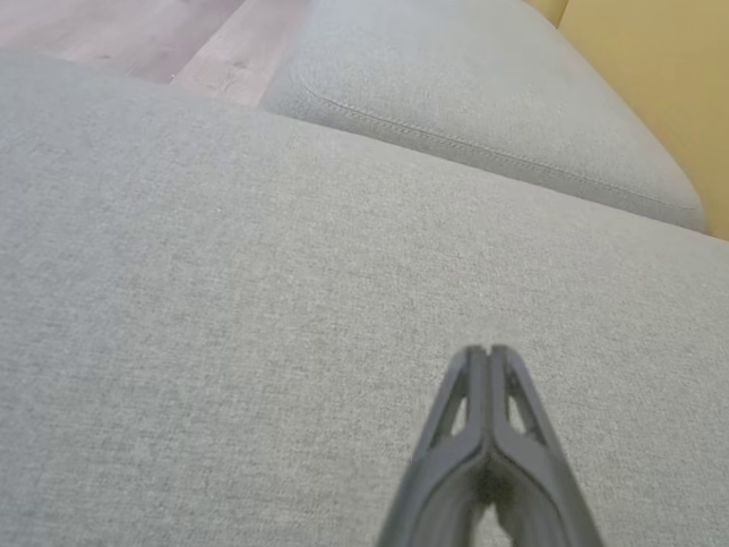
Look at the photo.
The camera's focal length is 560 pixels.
Query: whats closer to the camera the point at 211,378 or the point at 91,264
Result: the point at 211,378
Query: The point at 211,378 and the point at 659,373: distance? Measure in meters.
Result: 0.212 m
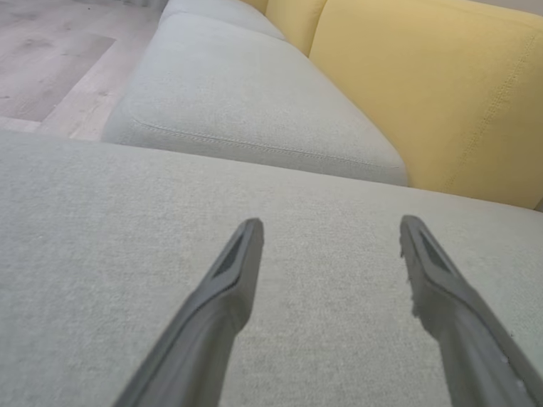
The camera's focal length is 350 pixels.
Query: whats closer to the camera the point at 302,36 or the point at 140,301
Result: the point at 140,301
Query: The point at 214,91 and the point at 140,301: distance? Measure in meters.
Result: 0.502 m
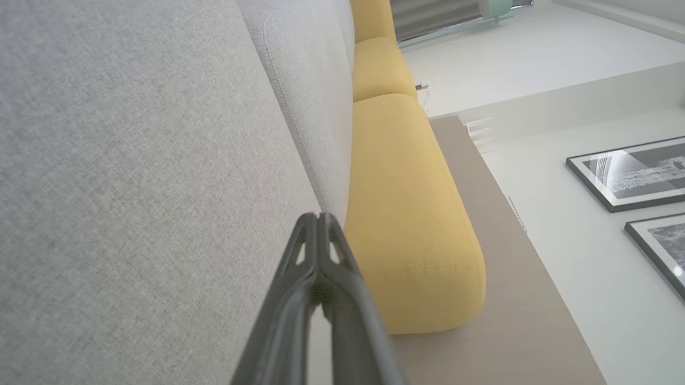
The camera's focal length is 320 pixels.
Query: whats closer to the camera the point at 328,142 or the point at 500,354
Result: the point at 328,142
Query: The point at 661,198 and the point at 615,122: distance? Measure in meters.
Result: 0.716 m
